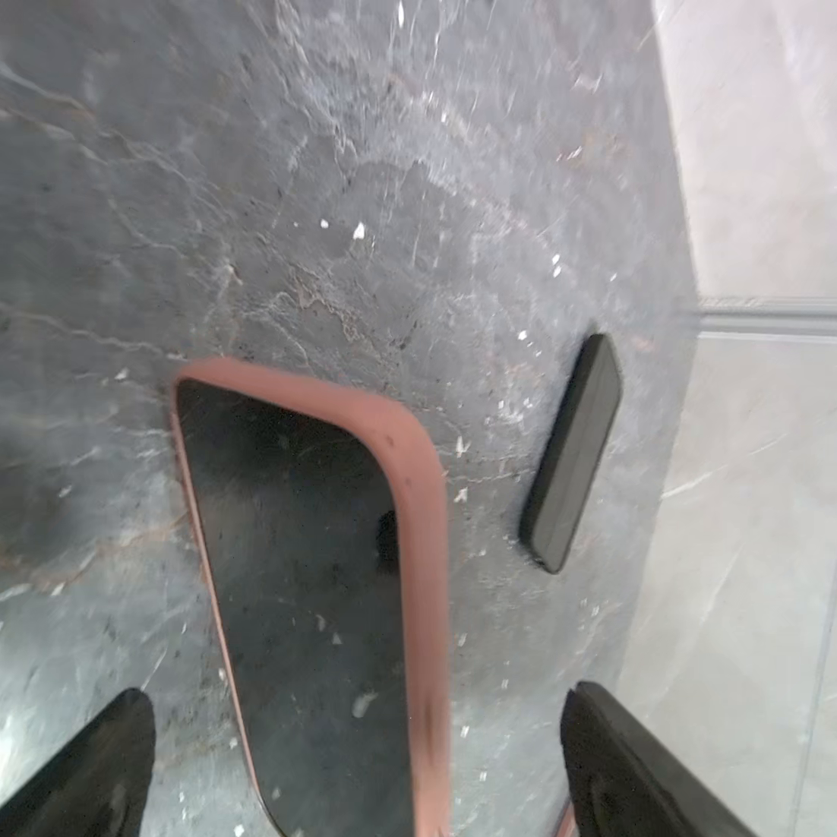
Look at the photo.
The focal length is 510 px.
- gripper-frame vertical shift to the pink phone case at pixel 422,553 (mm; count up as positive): 34
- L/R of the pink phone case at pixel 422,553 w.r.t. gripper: right
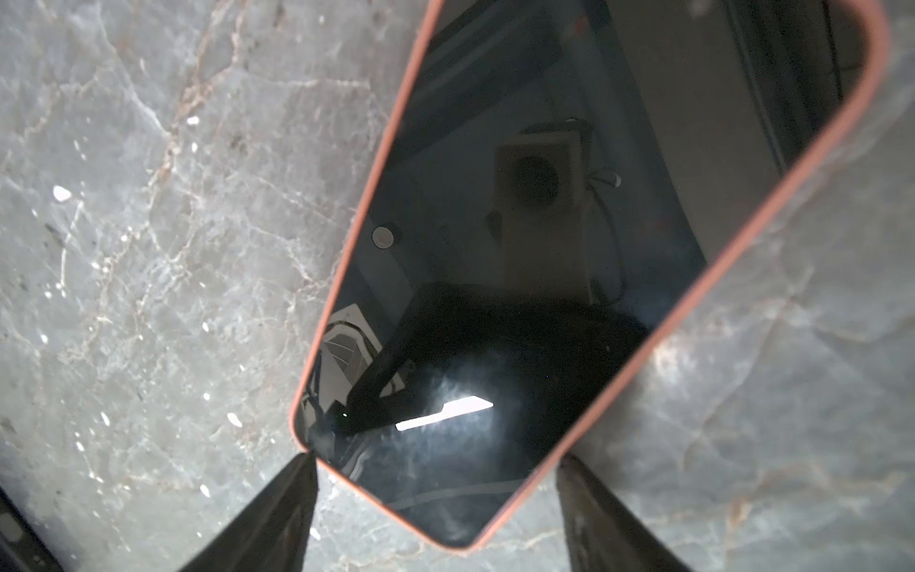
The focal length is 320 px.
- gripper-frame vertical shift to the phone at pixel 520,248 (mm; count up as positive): 59
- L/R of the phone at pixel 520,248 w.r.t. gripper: right
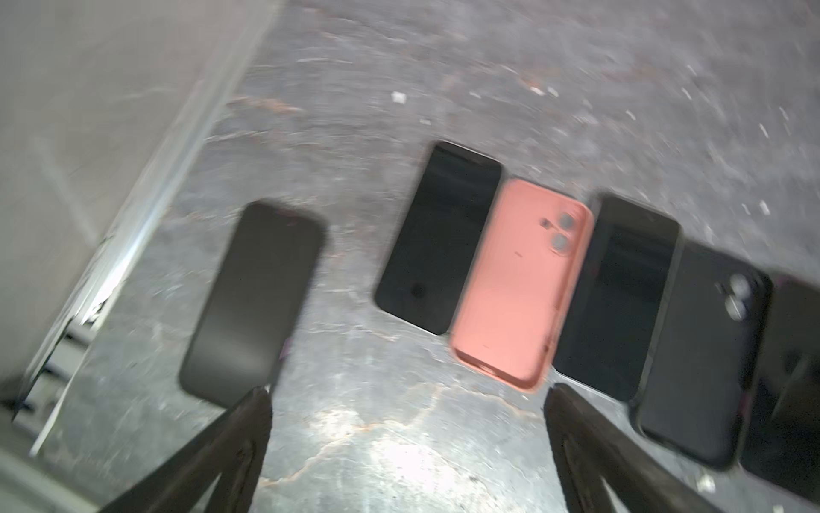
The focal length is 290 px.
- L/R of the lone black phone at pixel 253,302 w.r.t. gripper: left
